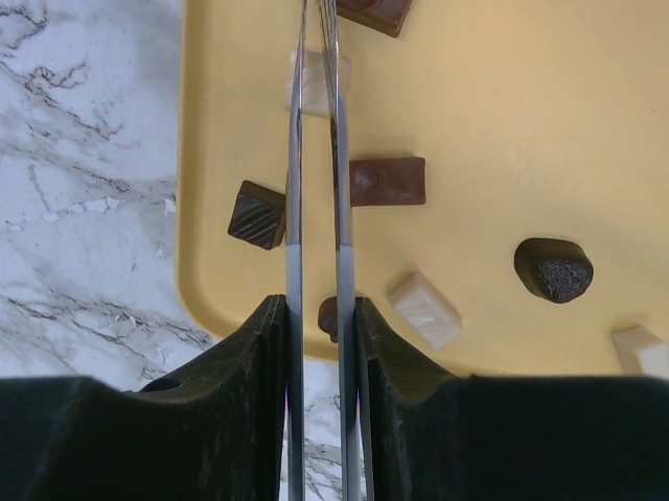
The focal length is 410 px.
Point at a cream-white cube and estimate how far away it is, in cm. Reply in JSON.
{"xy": [416, 300], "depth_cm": 20.0}
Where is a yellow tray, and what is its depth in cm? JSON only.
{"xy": [530, 101], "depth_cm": 17.9}
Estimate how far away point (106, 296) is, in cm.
23.7
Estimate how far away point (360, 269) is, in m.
0.213
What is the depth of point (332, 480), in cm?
26.7
